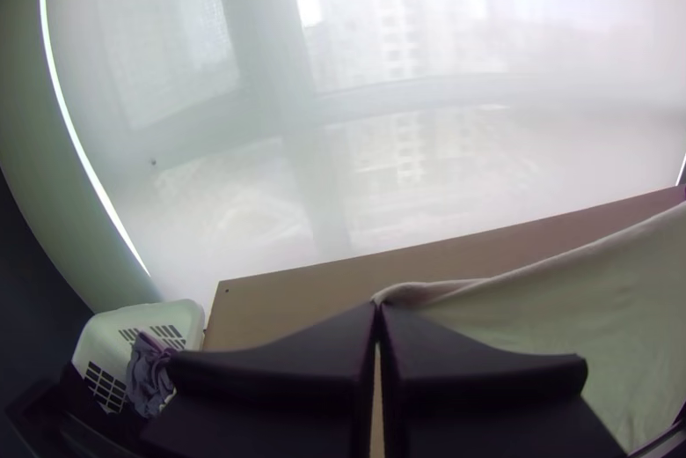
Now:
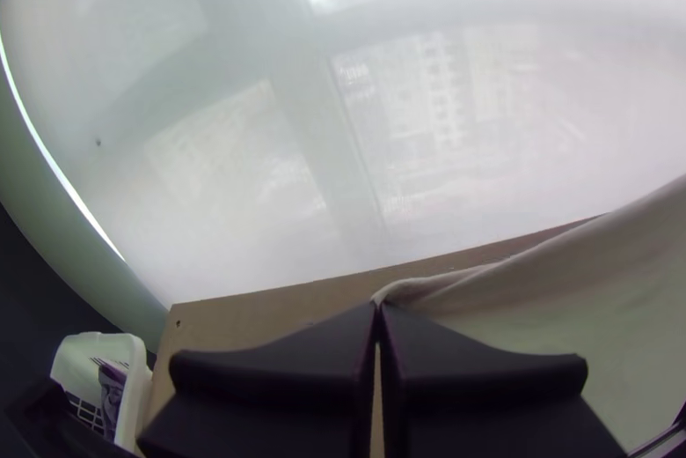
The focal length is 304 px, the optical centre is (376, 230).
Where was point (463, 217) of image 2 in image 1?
[408, 242]
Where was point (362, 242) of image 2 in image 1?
[336, 257]
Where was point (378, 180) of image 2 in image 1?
[351, 214]
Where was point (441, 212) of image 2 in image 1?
[392, 238]
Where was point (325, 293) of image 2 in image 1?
[327, 269]
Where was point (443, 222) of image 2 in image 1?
[394, 245]
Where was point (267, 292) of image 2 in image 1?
[292, 270]
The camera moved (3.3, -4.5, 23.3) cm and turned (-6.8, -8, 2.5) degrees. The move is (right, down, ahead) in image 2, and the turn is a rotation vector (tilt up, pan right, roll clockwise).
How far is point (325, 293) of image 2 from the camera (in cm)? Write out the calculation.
Match in image 1: (327, 269)
Lens distortion: small
Corrected for the turn = (327, 269) rotated by (6.8, 8, -2.5) degrees = (371, 234)
Parallax in y = 234 - 293 = -59 px
Pixels from centre = 234 - 230 = 4 px
Depth = (focal length × move down - pixels from centre × move ahead) / parallax = (304 × (-4.5) - 4 × 23.3) / (-59) = (-1368 - 93.2) / (-59) = -1461.2 / (-59) = 24.8 cm
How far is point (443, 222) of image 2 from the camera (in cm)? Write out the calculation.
Match in image 1: (394, 245)
Lens distortion: small
Corrected for the turn = (394, 245) rotated by (6.8, 8, -2.5) degrees = (437, 207)
Parallax in y = 207 - 222 = -15 px
Pixels from centre = 207 - 230 = -23 px
Depth = (focal length × move down - pixels from centre × move ahead) / parallax = (304 × (-4.5) - (-23) × 23.3) / (-15) = (-1368 - (-535.9)) / (-15) = -832.1 / (-15) = 55.5 cm
